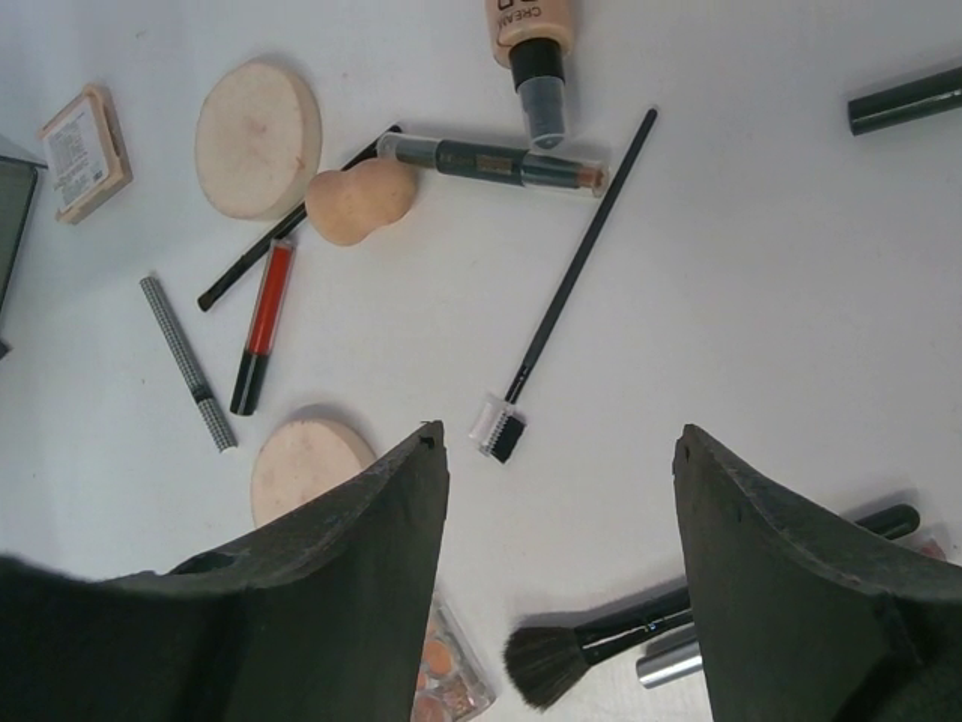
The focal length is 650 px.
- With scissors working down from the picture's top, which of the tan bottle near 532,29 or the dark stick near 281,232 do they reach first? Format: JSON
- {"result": "the tan bottle"}
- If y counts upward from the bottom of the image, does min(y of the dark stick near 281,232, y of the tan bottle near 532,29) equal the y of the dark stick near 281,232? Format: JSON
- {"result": "yes"}
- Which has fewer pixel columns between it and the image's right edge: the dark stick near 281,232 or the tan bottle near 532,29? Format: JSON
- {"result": "the tan bottle"}
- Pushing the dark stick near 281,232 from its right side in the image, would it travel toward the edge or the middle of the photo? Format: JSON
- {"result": "the edge"}
